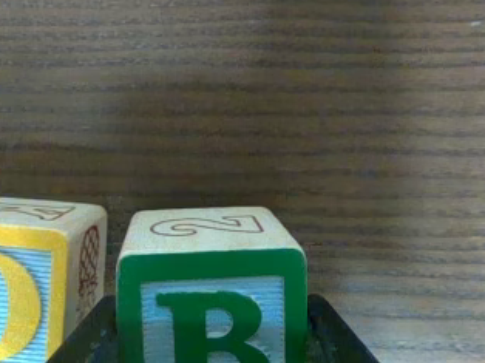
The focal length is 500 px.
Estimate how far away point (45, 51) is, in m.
0.12
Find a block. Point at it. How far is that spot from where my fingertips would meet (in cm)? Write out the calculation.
Where the fingertips would meet: pixel (198, 328), depth ~ 9.5 cm
Block: pixel (210, 263), depth ~ 7.7 cm
Ahead = object depth - fingertip depth = 7.7 - 9.5 = -1.8 cm
Right of the fingertips ~ 0.2 cm
Down from the fingertips ~ -1.6 cm
Distance = sqrt(ahead**2 + right**2 + down**2) = sqrt((-1.8)**2 + 0.2**2 + (-1.6)**2) = 2.4 cm
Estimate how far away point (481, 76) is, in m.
0.11
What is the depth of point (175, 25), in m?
0.11
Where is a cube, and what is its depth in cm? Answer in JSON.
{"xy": [5, 260], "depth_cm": 8.7}
